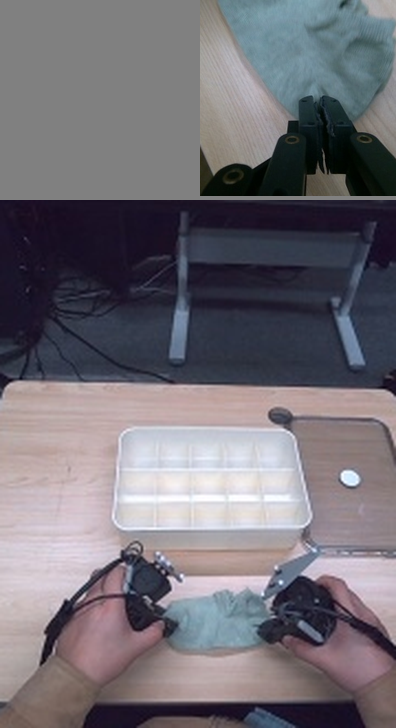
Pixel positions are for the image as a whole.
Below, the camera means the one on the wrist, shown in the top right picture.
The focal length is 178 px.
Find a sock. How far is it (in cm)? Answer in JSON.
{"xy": [313, 45], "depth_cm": 11.1}
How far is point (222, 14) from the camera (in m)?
0.140
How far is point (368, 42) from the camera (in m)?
0.104
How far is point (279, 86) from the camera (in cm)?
11.0
